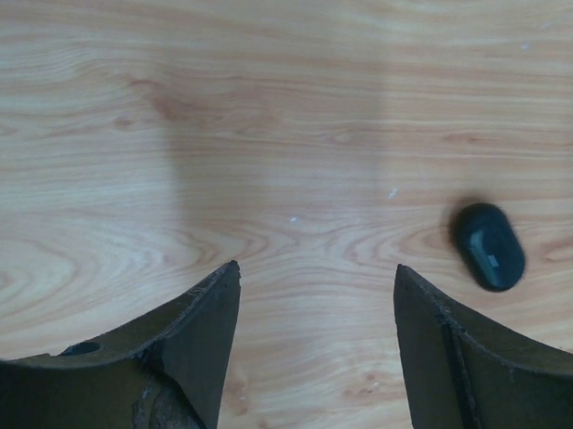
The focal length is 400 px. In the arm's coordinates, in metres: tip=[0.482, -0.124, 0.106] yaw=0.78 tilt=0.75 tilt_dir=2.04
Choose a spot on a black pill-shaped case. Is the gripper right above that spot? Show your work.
Black pill-shaped case: at (484, 234)
Spot straight below the gripper: (273, 229)
Offset right in the picture ~ 0.128 m
Offset up in the picture ~ -0.004 m
Picture right, in the arm's axes = (cos(yaw), sin(yaw)) = (cos(0.78), sin(0.78)) = (0.711, 0.703)
Picture up, in the arm's axes = (-sin(yaw), cos(yaw)) = (-0.703, 0.711)
Move = offset right * picture right + offset up * picture up = 0.128 * (0.711, 0.703) + (-0.004) * (-0.703, 0.711) = (0.094, 0.087) m
New position = tip + move = (0.482, -0.124) + (0.094, 0.087) = (0.576, -0.037) m
Length of the move = sqrt(0.094**2 + 0.087**2) = 0.128 m
Lined up (within 0.02 m)? 0.128 >= 0.02, so no
